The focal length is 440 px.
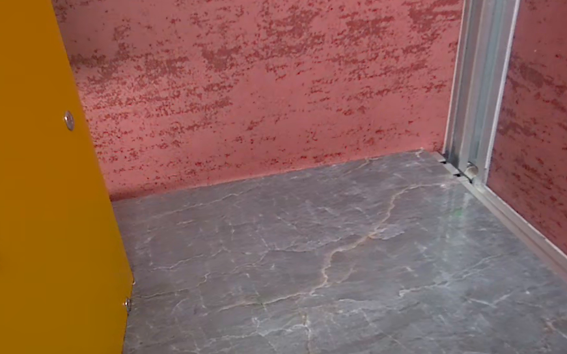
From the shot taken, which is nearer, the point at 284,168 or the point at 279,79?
the point at 279,79

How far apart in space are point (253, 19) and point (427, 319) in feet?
0.965

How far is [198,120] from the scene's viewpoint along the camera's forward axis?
1.526ft

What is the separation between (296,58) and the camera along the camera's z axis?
0.462 metres

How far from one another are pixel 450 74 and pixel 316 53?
0.465 feet

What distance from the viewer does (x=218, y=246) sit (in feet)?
1.212

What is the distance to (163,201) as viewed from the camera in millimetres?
443

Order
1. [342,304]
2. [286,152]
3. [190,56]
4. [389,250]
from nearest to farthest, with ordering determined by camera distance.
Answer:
[342,304] → [389,250] → [190,56] → [286,152]

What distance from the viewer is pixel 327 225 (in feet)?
1.259

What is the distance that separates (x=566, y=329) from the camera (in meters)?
0.274

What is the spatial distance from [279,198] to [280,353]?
18.6 centimetres

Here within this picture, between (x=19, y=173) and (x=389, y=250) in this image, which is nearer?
(x=19, y=173)

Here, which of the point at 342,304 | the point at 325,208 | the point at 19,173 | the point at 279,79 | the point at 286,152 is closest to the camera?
the point at 19,173

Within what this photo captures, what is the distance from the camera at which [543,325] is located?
0.911 feet

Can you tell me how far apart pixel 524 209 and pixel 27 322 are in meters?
0.448

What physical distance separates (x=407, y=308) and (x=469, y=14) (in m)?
0.291

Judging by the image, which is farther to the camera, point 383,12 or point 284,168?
point 284,168

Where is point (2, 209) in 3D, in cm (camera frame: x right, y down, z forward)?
(-10.6, 1.1, 15.0)

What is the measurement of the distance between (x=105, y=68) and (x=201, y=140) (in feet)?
0.385

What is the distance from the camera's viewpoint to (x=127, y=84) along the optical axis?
1.425ft

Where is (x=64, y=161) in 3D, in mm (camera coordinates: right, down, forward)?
(-119, -9, 224)

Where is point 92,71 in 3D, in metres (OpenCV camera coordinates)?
(-0.190, -0.096, 0.422)

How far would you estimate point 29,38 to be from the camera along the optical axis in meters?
0.209
